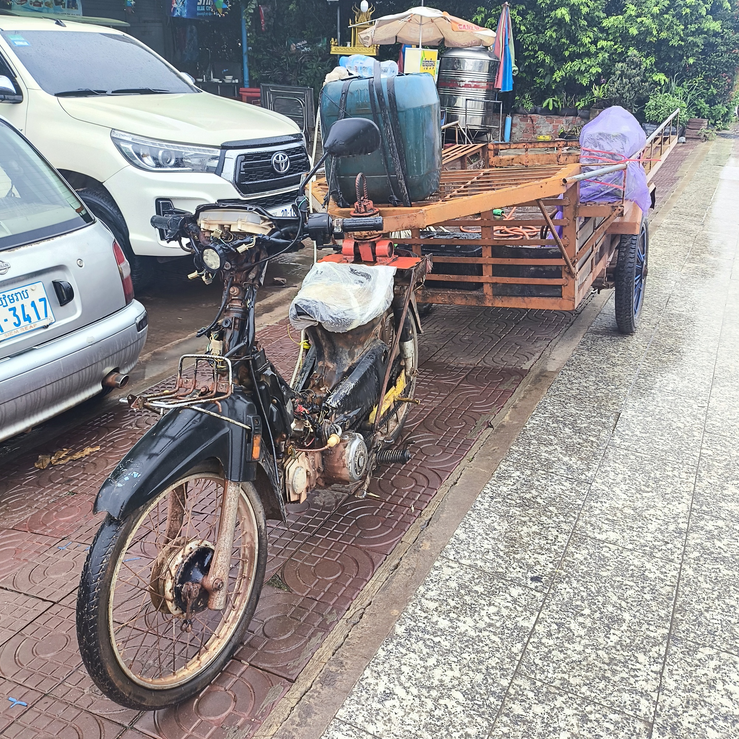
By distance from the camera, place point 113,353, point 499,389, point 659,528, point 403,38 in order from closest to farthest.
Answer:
point 659,528 → point 113,353 → point 499,389 → point 403,38

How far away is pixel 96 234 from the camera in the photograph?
158 inches

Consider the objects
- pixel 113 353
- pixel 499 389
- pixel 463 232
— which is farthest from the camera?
pixel 463 232

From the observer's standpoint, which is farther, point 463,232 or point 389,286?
point 463,232

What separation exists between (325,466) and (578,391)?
92.3 inches

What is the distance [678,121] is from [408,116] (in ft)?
47.3

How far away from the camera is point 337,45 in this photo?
50.5 feet

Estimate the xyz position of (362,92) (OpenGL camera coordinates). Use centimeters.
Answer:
(-4, 143, -363)

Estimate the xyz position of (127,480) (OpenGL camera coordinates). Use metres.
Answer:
(-0.71, -0.33, -2.07)

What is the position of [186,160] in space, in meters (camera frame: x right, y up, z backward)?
(-1.52, 1.74, -5.85)

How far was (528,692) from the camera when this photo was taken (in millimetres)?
2420

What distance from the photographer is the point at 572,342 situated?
5627mm

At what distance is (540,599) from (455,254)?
2.68m

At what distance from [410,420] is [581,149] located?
2.77 m

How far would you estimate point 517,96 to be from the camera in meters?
16.9

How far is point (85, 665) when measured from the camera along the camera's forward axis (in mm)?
2109

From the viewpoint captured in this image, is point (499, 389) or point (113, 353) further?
point (499, 389)

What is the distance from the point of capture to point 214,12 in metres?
15.0

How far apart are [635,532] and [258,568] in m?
1.80

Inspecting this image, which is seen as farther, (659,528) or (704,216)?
(704,216)

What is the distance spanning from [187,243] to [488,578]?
1.84 metres

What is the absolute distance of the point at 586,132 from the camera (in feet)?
18.2

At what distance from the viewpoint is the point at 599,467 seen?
3.84 metres
